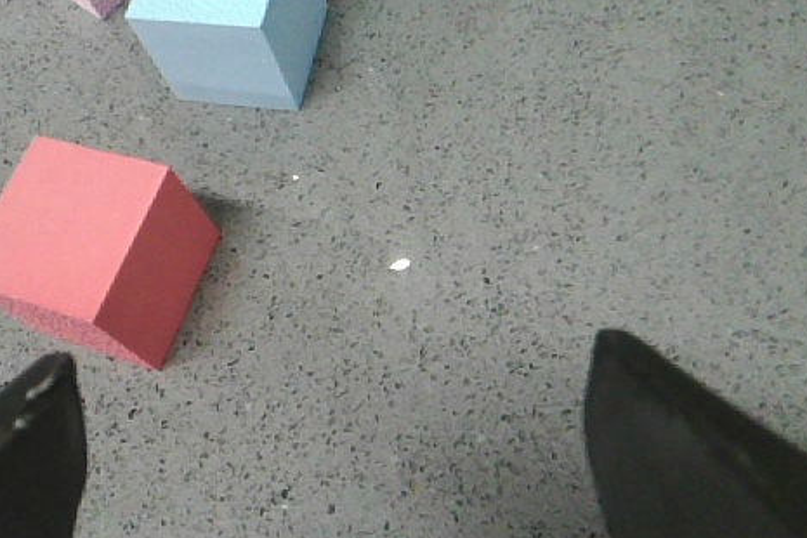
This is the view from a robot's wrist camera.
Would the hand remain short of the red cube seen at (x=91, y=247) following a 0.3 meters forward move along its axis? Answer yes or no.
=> No.
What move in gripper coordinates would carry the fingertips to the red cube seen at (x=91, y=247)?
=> Left by 8.7 centimeters, down by 5.9 centimeters, forward by 17.3 centimeters.
